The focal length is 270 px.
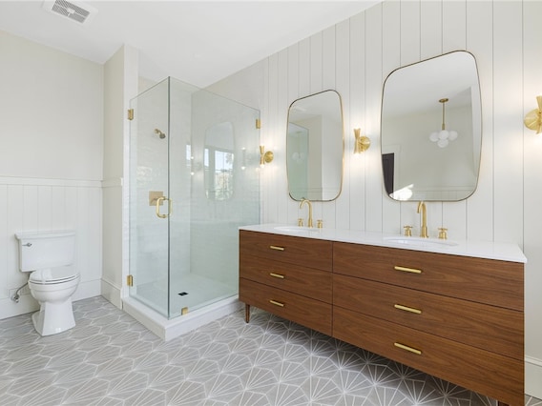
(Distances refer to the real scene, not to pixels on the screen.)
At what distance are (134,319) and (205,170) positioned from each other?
1.46m

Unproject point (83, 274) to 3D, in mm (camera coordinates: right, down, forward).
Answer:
(-1957, 740, 2697)

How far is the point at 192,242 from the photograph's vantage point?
2.52 meters

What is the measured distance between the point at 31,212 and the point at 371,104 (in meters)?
3.11

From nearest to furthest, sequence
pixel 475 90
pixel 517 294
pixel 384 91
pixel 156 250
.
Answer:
pixel 517 294, pixel 475 90, pixel 384 91, pixel 156 250

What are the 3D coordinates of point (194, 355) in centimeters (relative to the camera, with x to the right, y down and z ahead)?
(-52, 103, 177)

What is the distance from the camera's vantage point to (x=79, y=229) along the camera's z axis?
2.68m

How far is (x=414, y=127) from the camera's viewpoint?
1.88 meters

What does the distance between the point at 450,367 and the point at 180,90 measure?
2.64 m

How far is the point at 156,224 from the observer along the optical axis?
2342 mm

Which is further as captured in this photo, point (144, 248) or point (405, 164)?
point (144, 248)

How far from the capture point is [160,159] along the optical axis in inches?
90.5

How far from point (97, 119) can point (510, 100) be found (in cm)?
347

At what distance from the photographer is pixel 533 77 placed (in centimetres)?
153

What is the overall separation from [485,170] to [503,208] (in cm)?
24

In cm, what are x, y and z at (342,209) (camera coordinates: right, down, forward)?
(57, 5, 221)

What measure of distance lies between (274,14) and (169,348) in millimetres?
2639

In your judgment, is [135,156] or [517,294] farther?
[135,156]

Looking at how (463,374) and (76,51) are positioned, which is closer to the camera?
(463,374)

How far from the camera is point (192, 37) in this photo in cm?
244

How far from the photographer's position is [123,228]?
2502 mm

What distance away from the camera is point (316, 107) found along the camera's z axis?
2361 mm

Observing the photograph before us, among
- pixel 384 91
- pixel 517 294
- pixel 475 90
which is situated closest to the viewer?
pixel 517 294
